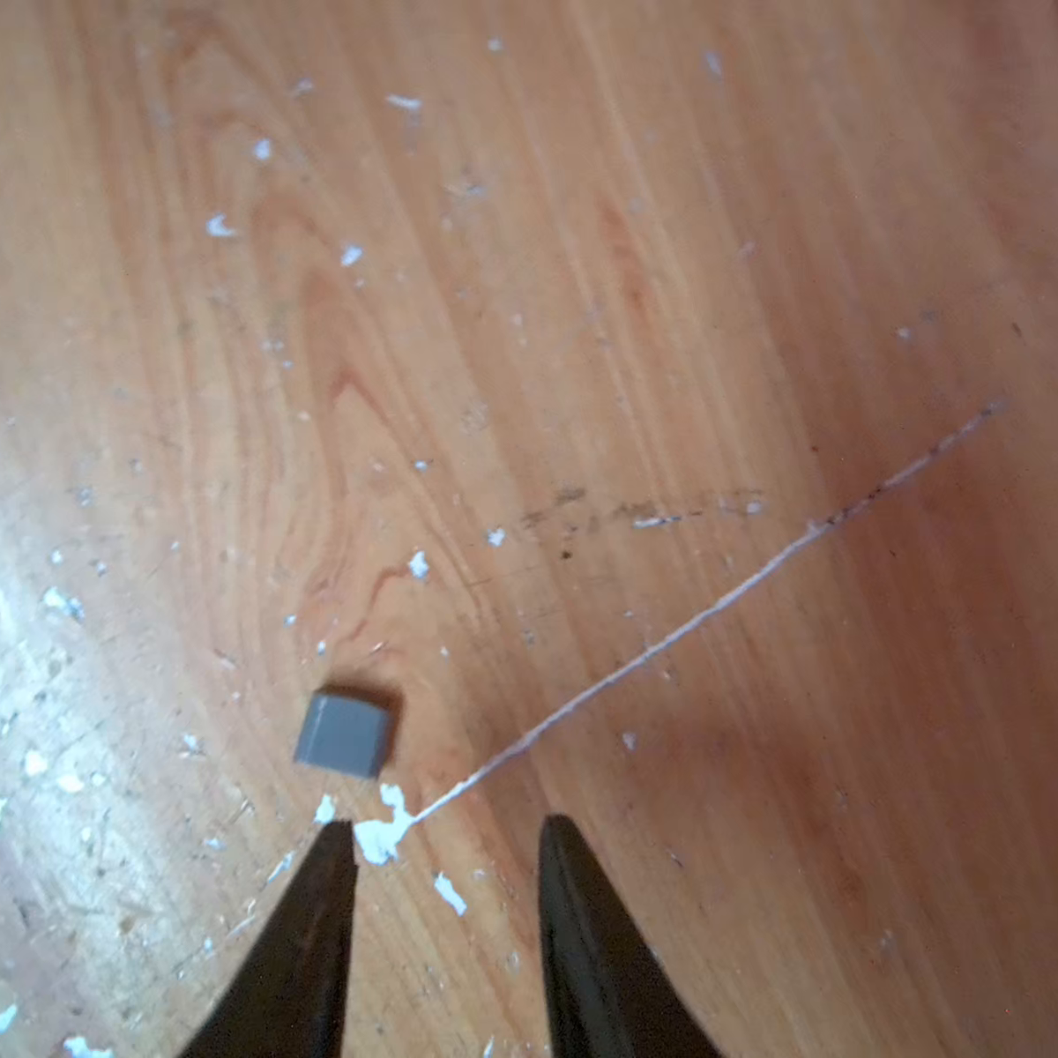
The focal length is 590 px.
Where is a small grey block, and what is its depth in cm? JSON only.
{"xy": [346, 729], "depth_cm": 13.0}
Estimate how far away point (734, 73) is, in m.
0.136
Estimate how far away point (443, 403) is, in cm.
13.3
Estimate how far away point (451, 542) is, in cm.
13.4
